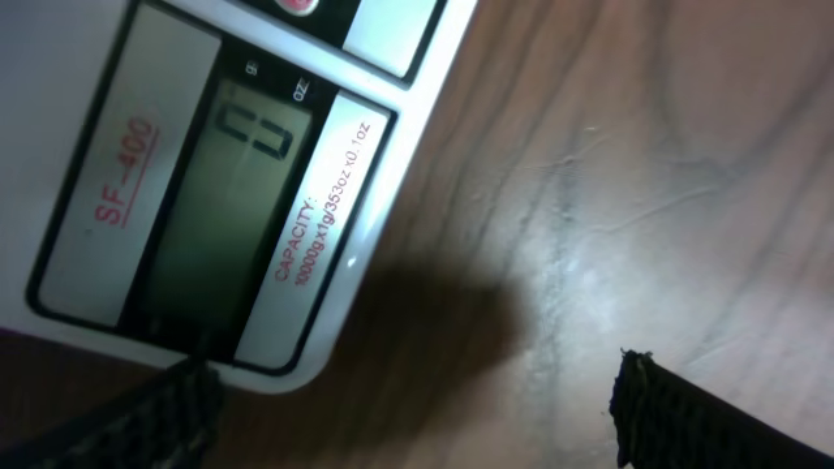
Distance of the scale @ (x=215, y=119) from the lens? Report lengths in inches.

3.5 in

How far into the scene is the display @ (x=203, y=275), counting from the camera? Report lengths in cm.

9.2 cm

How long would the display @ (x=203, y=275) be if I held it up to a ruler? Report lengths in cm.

5.1 cm

